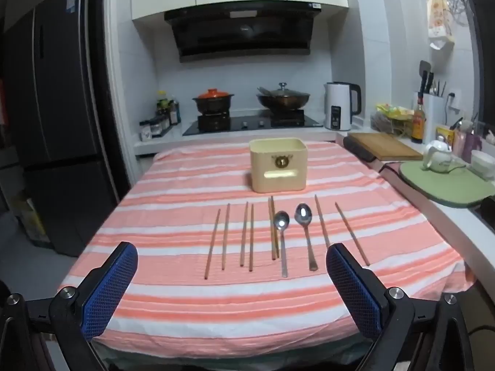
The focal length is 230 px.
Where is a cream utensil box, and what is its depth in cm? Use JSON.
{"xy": [278, 160], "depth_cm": 60.1}
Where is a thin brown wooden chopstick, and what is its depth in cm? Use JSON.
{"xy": [209, 258], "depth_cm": 42.2}
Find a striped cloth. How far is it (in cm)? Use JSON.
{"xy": [172, 313], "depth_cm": 30.6}
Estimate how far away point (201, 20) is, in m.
1.100
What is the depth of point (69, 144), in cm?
102.1
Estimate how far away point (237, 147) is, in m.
1.010
